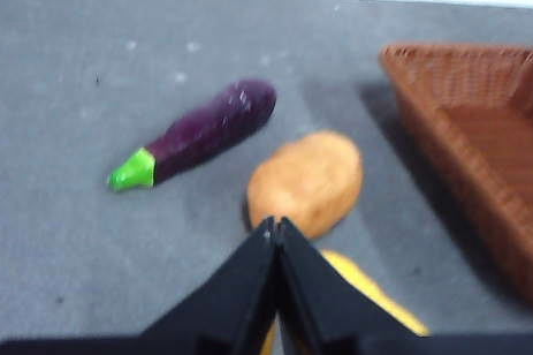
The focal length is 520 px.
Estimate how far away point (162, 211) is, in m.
0.361
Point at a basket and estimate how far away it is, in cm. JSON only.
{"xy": [532, 145], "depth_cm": 48.2}
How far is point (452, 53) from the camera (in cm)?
50.2
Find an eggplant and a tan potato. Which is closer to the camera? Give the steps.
Eggplant: at (214, 127), depth ≈ 40.2 cm
Tan potato: at (309, 182), depth ≈ 32.2 cm
Depths: 32.2 < 40.2
Closer: tan potato
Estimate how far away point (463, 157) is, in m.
0.350
